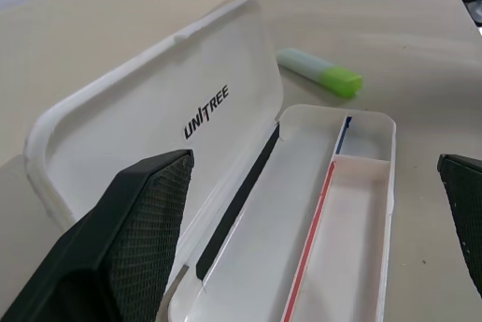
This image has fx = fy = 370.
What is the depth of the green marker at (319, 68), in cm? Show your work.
Real size ≈ 2.3 cm
Opposite edges: (314, 81), (324, 59)
Apparent size = sqrt((324 - 314)^2 + (81 - 59)^2) = 24 px
Depth = focal length * real size / apparent size = 370 * 2.3 / 24 = 35.5 cm
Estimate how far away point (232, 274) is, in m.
0.174
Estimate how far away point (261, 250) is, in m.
0.186
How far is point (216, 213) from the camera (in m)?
0.198
